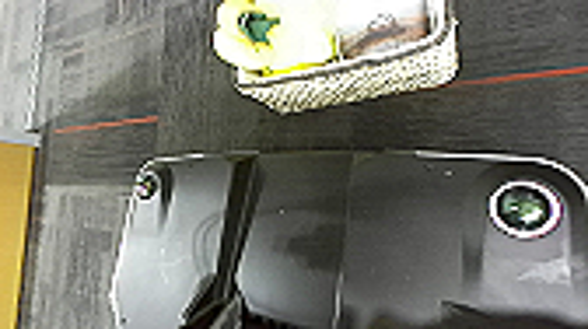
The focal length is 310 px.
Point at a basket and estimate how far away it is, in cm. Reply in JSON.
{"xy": [418, 68], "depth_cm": 51.1}
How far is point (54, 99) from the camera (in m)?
1.299
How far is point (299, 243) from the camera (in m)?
0.428
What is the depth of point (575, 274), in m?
0.263
